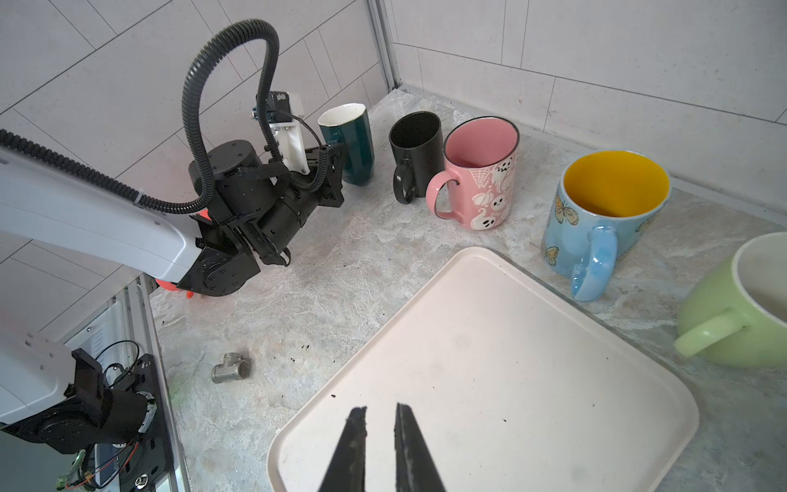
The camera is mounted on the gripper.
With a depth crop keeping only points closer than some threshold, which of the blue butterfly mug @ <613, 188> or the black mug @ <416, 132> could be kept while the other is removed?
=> the blue butterfly mug
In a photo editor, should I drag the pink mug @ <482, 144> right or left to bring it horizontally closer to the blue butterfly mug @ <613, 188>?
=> right
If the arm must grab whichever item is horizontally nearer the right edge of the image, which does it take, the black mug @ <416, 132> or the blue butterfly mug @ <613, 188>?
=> the blue butterfly mug
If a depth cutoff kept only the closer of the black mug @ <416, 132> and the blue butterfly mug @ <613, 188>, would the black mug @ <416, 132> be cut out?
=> yes
